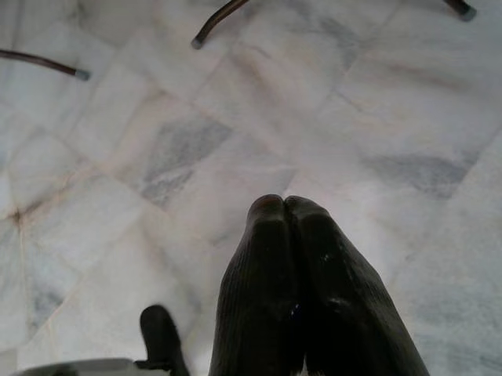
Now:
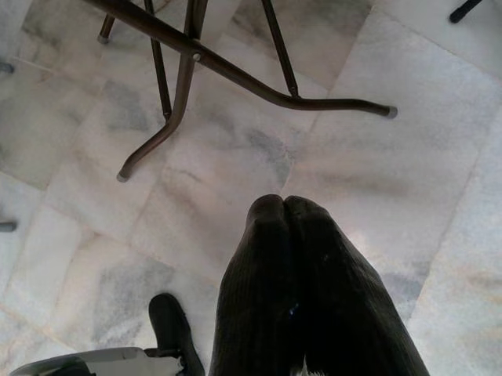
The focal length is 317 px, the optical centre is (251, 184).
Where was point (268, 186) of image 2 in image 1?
[335, 67]
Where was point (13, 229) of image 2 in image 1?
[86, 79]
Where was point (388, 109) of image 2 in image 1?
[467, 8]
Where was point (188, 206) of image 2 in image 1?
[255, 76]
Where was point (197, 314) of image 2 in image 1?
[248, 169]
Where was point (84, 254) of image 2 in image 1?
[149, 107]
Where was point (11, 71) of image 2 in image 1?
out of view
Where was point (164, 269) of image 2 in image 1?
[223, 127]
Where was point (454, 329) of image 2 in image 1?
[491, 214]
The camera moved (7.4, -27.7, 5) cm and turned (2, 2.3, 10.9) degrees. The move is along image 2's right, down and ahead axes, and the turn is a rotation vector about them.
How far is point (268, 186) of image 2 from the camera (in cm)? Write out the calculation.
Match in image 1: (335, 67)
Lens distortion: small
With the camera's turn undone = (335, 67) rotated by (-2, -2.3, -10.9) degrees = (299, 68)
Shift in y = 68 − 186 = -118 px
Pixels from centre = 68 − 184 = -116 px
Depth = (focal length × move down − pixels from centre × move ahead) / shift = (317 × (-27.7) − (-116) × 5) / (-118) = (-8780.9 − (-580)) / (-118) = -8200.9 / (-118) = 69.5 cm
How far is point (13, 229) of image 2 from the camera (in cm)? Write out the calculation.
Match in image 1: (86, 79)
Lens distortion: small
With the camera's turn undone = (86, 79) rotated by (-2, -2.3, -10.9) degrees = (55, 123)
Shift in y = 123 − 229 = -106 px
Pixels from centre = 123 − 184 = -61 px
Depth = (focal length × move down − pixels from centre × move ahead) / shift = (317 × (-27.7) − (-61) × 5) / (-106) = (-8780.9 − (-305)) / (-106) = -8475.9 / (-106) = 80.0 cm
